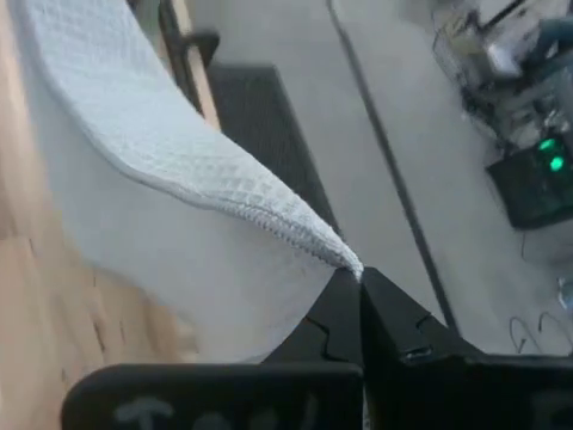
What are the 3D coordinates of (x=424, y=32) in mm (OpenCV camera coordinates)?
(980, -1292, 2675)

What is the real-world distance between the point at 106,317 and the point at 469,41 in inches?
126.96

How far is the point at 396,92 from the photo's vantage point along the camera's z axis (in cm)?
226.3

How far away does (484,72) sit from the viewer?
282.8cm

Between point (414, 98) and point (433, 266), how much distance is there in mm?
1073

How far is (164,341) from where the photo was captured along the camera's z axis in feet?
1.375

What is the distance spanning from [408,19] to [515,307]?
2.013 metres

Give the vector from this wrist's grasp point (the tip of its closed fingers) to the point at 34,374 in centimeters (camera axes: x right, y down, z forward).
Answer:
(-24.4, 12.4, 25.1)

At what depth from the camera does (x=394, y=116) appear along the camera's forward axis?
2172 mm

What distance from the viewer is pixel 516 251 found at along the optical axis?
7.647 feet

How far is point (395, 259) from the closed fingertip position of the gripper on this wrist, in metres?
1.769

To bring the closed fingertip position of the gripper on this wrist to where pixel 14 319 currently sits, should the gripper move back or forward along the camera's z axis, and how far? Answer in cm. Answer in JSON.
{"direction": "forward", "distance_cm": 25.8}

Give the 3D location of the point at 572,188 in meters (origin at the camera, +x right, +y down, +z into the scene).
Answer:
(1.670, -0.157, 2.132)

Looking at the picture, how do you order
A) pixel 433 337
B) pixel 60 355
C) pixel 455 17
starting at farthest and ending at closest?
1. pixel 455 17
2. pixel 60 355
3. pixel 433 337

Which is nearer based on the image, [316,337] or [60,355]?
[316,337]

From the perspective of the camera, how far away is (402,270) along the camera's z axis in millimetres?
1792

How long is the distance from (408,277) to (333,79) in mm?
1086

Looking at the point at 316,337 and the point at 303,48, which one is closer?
the point at 316,337

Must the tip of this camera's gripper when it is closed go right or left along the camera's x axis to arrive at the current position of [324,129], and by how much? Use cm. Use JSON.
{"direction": "right", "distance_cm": 16.6}

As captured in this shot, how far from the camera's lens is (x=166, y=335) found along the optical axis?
423mm

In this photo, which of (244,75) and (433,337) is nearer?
(433,337)

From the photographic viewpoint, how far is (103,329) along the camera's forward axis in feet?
1.301

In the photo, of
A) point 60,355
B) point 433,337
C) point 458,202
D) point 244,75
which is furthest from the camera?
point 458,202

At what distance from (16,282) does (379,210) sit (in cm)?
163.5

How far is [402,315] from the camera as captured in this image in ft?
0.242

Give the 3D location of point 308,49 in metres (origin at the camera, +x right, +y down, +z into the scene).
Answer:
(0.118, -0.860, 2.008)

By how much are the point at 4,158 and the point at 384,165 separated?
70.13 inches
